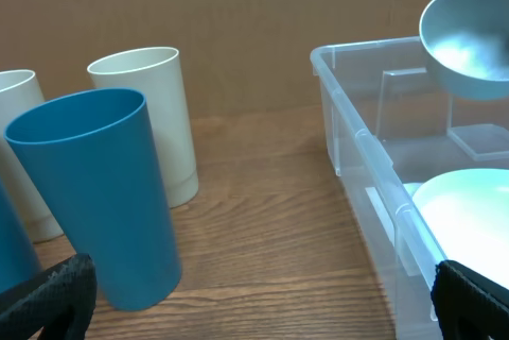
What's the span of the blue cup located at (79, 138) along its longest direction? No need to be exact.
18 cm
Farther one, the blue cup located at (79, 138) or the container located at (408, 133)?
the container
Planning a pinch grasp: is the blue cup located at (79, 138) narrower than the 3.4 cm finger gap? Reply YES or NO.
NO
